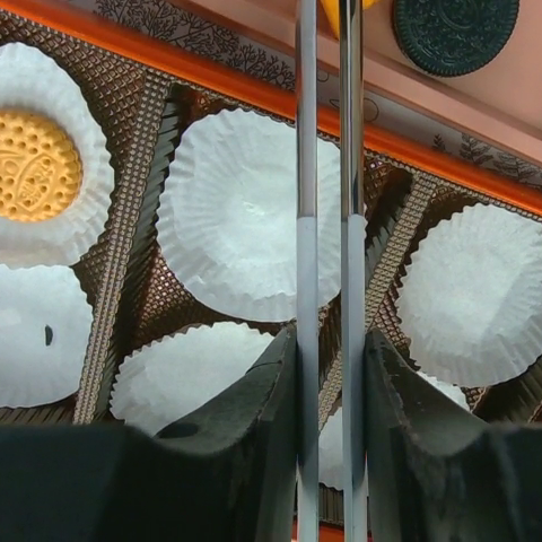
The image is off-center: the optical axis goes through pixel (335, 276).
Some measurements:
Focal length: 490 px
where's the black cookie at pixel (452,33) relative to the fingertips? xyz in millimeters, axes x right, y forward, z up (44, 30, 108)
